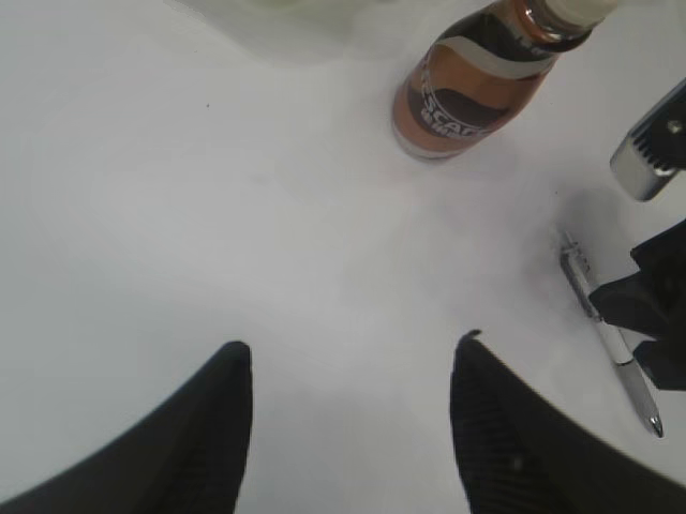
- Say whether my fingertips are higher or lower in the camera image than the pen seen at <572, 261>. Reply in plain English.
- The fingertips are lower in the camera image.
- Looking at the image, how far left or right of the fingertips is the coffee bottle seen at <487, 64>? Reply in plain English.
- The side offset from the fingertips to the coffee bottle seen at <487, 64> works out to 61 mm to the right.
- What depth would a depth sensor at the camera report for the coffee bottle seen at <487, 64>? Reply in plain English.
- Relative to the camera, the coffee bottle seen at <487, 64> sits at a depth of 238 mm.
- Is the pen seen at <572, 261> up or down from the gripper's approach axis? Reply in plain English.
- For pointing at the pen seen at <572, 261>, the required vertical shift in the gripper's frame is down.
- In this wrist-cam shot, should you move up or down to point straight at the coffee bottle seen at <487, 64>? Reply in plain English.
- Judging by the wrist camera, the tool tip reaches alignment with the coffee bottle seen at <487, 64> by moving up.
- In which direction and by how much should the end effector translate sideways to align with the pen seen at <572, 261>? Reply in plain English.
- The side offset from the fingertips to the pen seen at <572, 261> works out to 146 mm to the right.
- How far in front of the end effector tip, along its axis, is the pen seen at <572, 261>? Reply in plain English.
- The gripper's remaining advance to be level with the pen seen at <572, 261> is 218 mm.
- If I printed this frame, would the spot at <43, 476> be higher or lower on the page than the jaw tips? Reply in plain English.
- The spot at <43, 476> is lower in the frame.
